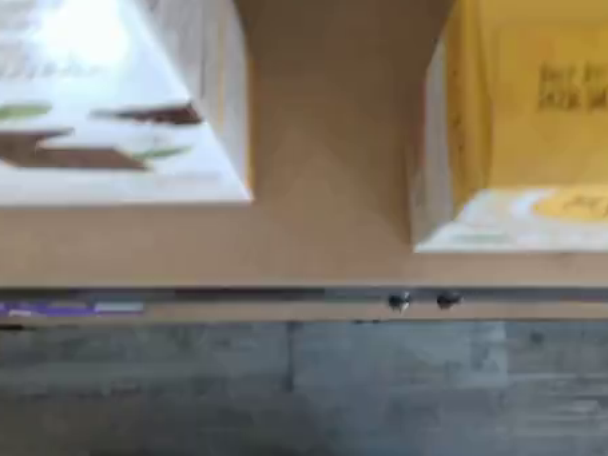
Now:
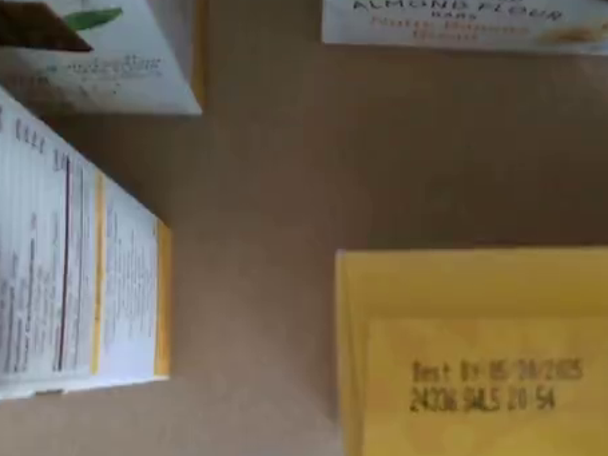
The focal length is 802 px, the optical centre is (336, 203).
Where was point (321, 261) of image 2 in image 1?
[395, 94]
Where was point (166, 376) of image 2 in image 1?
[251, 198]
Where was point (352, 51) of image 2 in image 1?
out of view
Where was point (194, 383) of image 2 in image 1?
[277, 207]
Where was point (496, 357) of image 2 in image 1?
out of view
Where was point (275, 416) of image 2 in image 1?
[355, 238]
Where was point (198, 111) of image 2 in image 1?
out of view
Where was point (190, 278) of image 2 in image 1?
[270, 111]
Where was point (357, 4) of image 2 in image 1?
out of view
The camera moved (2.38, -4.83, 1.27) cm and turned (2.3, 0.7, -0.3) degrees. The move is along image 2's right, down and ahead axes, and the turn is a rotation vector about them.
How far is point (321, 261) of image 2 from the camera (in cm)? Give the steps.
Same point in image 1: (395, 94)
Lens distortion: small
Corrected for the turn = (395, 94) rotated by (-2.3, -0.7, 0.3) degrees = (385, 127)
Disparity in y = 127 − 261 = -134 px
Pixels from centre = 127 − 203 = -76 px
Depth = (focal length × move down − pixels from centre × move ahead) ÷ disparity = (802 × (-4.83) − (-76) × 1.27) ÷ (-134) = (-3873.66 − (-96.52)) ÷ (-134) = -3777.14 ÷ (-134) = 28.2 cm
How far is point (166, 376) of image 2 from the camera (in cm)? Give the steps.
Same point in image 1: (251, 198)
Lens distortion: small
Corrected for the turn = (251, 198) rotated by (-2.3, -0.7, 0.3) degrees = (241, 230)
Disparity in y = 230 − 376 = -146 px
Pixels from centre = 230 − 203 = 27 px
Depth = (focal length × move down − pixels from centre × move ahead) ÷ disparity = (802 × (-4.83) − 27 × 1.27) ÷ (-146) = (-3873.66 − 34.29) ÷ (-146) = -3907.95 ÷ (-146) = 26.8 cm
